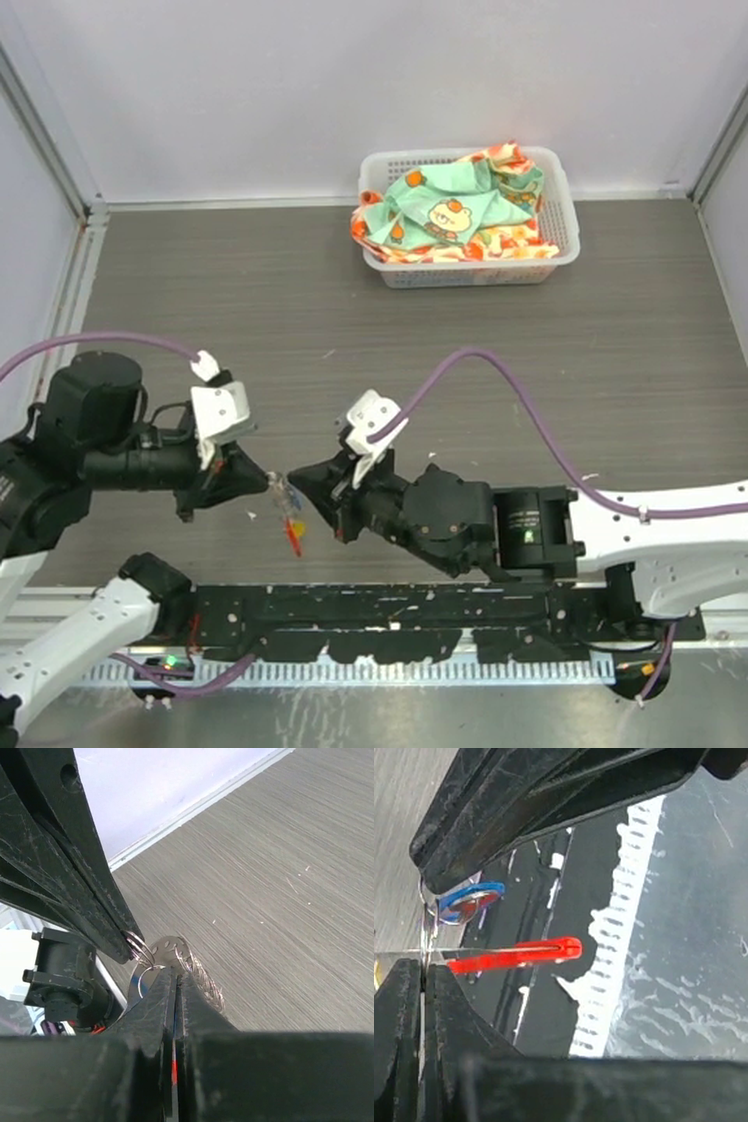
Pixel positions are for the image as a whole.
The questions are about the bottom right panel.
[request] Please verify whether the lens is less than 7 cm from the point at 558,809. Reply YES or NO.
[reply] NO
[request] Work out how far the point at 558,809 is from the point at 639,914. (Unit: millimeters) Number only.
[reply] 322
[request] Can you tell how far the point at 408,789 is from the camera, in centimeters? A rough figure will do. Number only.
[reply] 43
